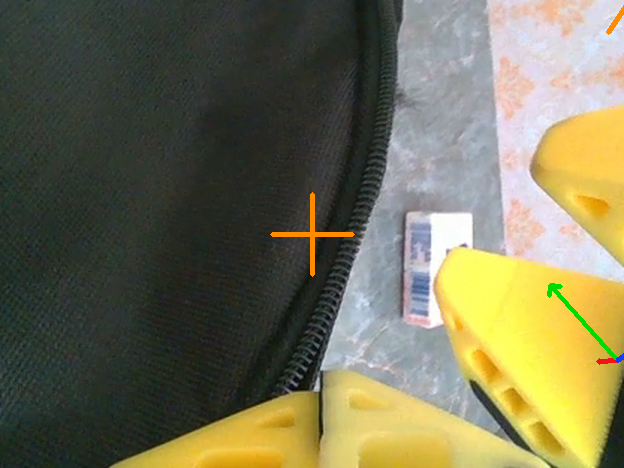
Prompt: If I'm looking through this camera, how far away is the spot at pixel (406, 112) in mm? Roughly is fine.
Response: 405 mm

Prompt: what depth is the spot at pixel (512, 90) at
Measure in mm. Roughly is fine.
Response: 562 mm

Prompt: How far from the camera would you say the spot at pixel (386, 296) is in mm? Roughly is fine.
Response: 399 mm

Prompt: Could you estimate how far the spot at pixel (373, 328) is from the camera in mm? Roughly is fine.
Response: 390 mm

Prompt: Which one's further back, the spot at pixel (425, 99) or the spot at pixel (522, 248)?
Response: The spot at pixel (522, 248)

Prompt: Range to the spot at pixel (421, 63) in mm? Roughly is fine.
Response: 415 mm

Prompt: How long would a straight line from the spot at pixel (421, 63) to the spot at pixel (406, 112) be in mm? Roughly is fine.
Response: 41 mm

